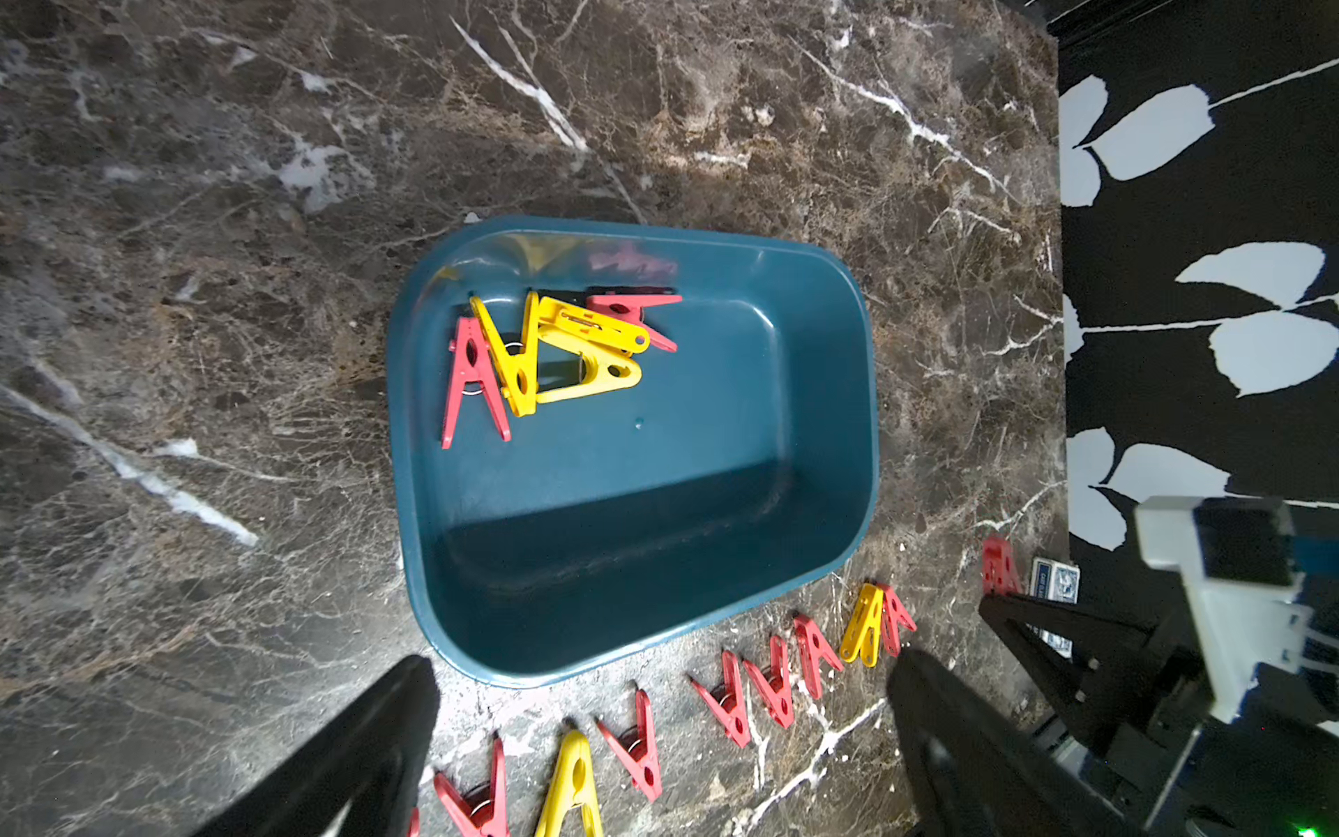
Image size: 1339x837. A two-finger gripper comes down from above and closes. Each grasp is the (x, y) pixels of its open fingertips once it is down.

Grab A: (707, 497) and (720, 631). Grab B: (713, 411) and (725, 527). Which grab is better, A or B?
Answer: A

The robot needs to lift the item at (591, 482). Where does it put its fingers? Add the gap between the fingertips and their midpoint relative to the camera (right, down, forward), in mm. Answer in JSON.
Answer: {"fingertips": [[710, 308], [741, 221]], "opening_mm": 52, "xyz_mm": [37, -73, 257]}

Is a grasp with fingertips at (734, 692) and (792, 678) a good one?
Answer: No

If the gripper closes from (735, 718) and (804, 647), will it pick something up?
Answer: No

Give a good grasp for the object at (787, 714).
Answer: [[740, 642], [789, 735]]

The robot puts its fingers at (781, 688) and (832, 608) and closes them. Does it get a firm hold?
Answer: No

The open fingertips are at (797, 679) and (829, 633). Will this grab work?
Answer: Yes

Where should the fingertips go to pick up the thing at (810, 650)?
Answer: [[794, 678], [827, 627]]

